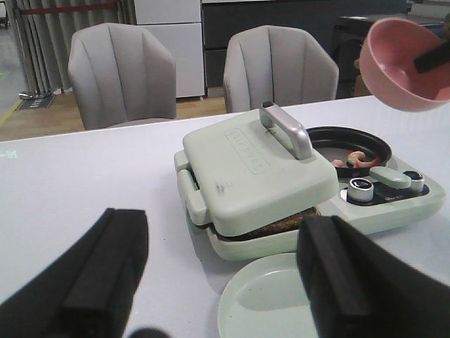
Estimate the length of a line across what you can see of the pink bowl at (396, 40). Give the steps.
Real size: about 12.0 cm
Opposite edges: (404, 19), (404, 110)
Apparent size = 110 - 19 = 91 px
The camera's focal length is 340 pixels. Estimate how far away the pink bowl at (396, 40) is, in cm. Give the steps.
Depth = focal length * real size / apparent size = 340 * 12.0 / 91 = 44.8 cm
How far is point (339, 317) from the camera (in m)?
0.076
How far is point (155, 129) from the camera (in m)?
0.894
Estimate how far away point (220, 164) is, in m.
0.490
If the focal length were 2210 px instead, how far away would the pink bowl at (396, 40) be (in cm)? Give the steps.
Depth = focal length * real size / apparent size = 2210 * 12.0 / 91 = 291.4 cm
